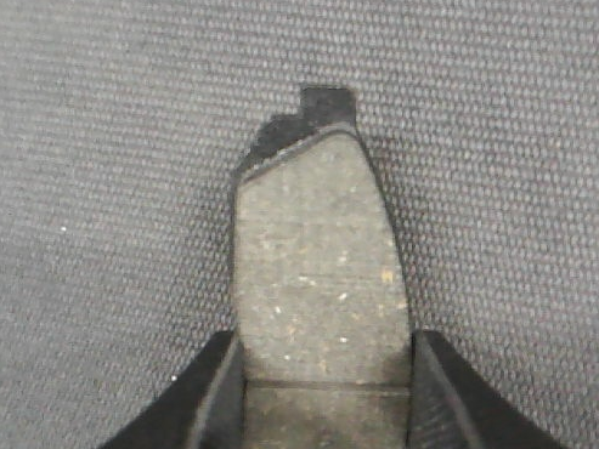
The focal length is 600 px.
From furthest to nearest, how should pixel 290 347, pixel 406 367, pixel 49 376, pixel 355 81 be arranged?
pixel 49 376 → pixel 355 81 → pixel 406 367 → pixel 290 347

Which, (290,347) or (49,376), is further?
(49,376)

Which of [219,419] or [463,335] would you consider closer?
[219,419]

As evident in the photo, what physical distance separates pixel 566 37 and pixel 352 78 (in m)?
0.046

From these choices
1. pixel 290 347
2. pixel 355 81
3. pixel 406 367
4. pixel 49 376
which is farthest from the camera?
pixel 49 376

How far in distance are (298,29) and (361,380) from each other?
0.080m

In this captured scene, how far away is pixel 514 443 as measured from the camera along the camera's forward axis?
2.18 inches

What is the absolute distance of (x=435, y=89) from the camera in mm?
133

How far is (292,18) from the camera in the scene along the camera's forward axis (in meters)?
0.140

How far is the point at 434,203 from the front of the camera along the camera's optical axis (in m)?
0.129

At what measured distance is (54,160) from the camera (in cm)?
15.7

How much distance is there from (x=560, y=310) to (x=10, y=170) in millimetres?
139

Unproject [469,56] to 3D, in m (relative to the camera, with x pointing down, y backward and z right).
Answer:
(-0.037, -0.131, 0.037)

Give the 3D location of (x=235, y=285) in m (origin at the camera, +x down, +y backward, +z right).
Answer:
(0.009, -0.090, -0.010)

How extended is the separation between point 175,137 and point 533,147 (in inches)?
3.29

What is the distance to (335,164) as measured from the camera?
0.093 meters

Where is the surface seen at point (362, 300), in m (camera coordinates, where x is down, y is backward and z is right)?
(0.010, -0.080, 0.008)

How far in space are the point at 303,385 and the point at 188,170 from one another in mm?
62

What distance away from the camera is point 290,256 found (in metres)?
0.087

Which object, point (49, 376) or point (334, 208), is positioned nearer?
point (334, 208)

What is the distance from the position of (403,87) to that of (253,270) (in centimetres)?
6.6

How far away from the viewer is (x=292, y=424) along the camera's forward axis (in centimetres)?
11.3

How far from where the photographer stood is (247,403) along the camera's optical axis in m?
0.085
